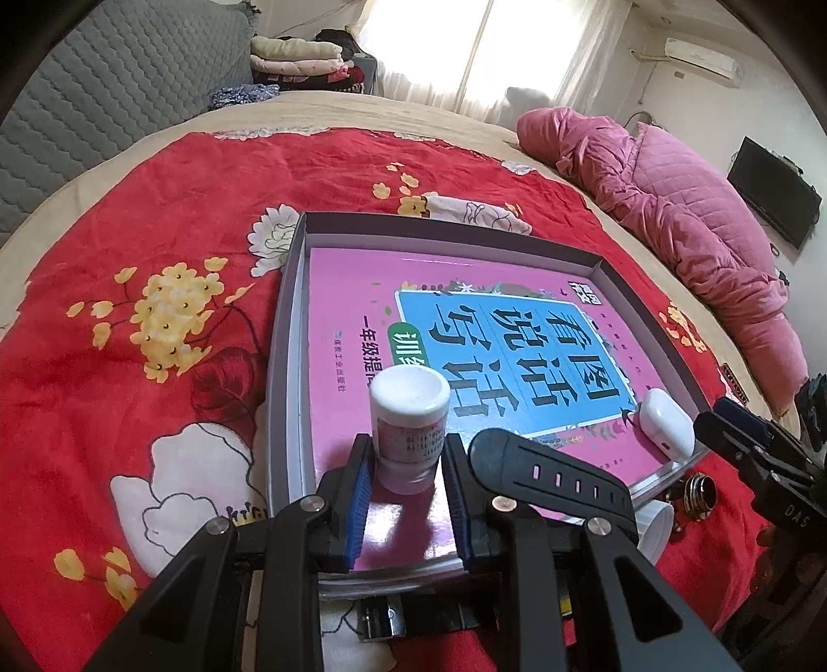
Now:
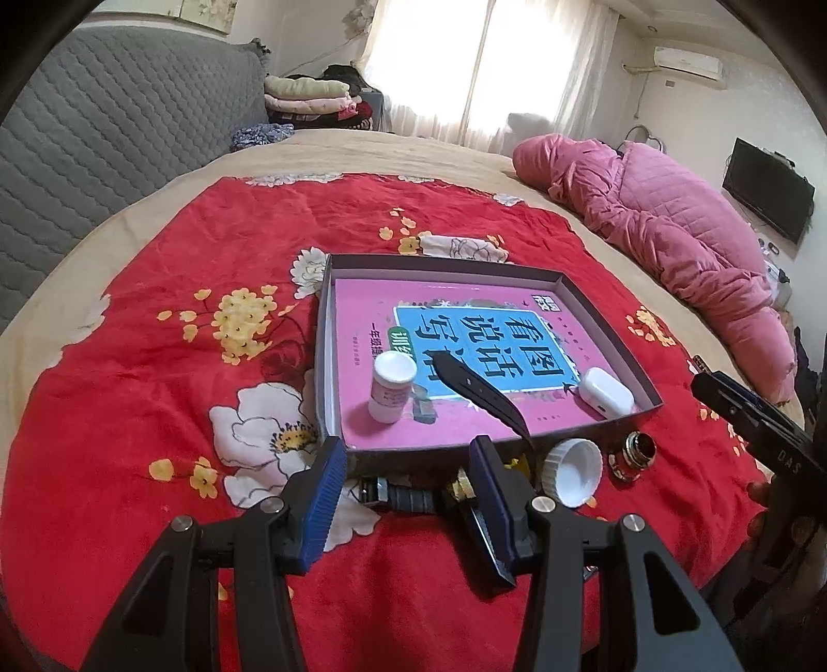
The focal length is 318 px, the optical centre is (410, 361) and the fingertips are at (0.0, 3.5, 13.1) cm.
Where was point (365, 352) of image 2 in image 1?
[354, 368]
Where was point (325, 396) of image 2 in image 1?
[289, 452]
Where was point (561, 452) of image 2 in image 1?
[643, 526]
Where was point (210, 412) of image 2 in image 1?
[111, 486]
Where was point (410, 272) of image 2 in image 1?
[415, 241]
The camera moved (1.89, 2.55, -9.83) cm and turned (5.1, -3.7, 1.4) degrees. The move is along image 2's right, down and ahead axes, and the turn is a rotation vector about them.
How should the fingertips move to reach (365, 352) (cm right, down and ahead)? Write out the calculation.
Match in image 1: (354, 368)
Lens distortion: small
With the camera's turn undone = (354, 368) rotated by (-5.1, 3.7, -1.4) degrees = (375, 397)
Shift in y = 397 - 352 = 45 px
Pixels from centre = 397 - 361 = 36 px
Depth = (focal length × move down - pixels from centre × move ahead) / shift = (318 × 2.55 - 36 × (-9.83)) / 45 = (810.9 - (-353.88)) / 45 = 1164.78 / 45 = 25.9 cm
Right of the camera = (x - centre x) × depth / focal length = (365 - 410) × 25.9 / 318 = -3.7 cm
Down from the camera = (y - centre y) × depth / focal length = (352 - 361) × 25.9 / 318 = -0.7 cm
From the fingertips = (right, down, depth) - fingertips = (-3.7, -0.7, 25.9) - (0.0, 3.5, 13.1) = (-3.7, -4.2, 12.8) cm
If I closed now, would that point be between the fingertips? no
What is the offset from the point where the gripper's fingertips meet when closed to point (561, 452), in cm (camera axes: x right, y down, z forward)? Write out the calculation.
Match in image 1: (643, 526)
Lens distortion: too large to triangulate
Depth ≈ 19.2 cm
Right of the camera ≈ 10.3 cm
Down from the camera ≈ 6.1 cm
From the fingertips = (right, down, depth) - fingertips = (10.3, 6.1, 19.2) - (0.0, 3.5, 13.1) = (10.3, 2.6, 6.1) cm
If I closed now, would that point be between the fingertips? no
